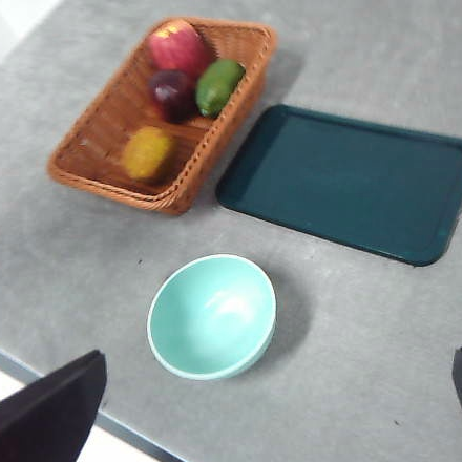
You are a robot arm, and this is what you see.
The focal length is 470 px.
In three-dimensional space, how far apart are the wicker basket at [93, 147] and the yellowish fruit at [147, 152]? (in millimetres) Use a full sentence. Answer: A straight line from the wicker basket at [93, 147] to the yellowish fruit at [147, 152] would be 108 mm long.
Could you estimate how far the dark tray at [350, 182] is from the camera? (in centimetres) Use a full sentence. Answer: The z-distance from the camera to the dark tray at [350, 182] is 52.8 cm.
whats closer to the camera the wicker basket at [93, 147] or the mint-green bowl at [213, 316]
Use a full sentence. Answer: When the wicker basket at [93, 147] and the mint-green bowl at [213, 316] are compared by distance to the camera, the closer is the mint-green bowl.
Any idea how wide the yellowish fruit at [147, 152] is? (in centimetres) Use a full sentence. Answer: The yellowish fruit at [147, 152] measures 5.3 cm across.
